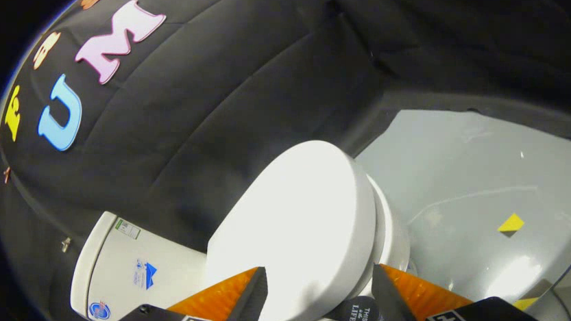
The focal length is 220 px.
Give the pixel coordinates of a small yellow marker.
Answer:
(511,224)

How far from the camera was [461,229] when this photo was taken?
0.38 m

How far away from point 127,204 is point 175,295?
0.66 m

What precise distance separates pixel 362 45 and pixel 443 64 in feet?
1.12

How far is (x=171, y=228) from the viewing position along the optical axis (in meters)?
0.89

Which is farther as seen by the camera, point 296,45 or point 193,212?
point 193,212

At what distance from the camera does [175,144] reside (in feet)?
2.49

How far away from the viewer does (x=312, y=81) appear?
0.80m

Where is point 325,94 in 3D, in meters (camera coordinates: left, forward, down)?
(-0.149, 0.835, -0.297)

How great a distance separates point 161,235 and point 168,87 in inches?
28.52

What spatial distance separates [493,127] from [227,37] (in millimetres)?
930

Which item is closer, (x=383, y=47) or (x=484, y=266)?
(x=484, y=266)

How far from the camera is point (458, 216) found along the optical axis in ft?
1.35

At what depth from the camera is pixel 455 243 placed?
1.223 feet

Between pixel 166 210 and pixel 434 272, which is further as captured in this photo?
pixel 166 210

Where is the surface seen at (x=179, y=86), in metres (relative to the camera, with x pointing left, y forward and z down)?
(0.374, 0.679, -0.296)

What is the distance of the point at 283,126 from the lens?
0.84 m

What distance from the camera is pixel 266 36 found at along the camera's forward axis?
2.223ft
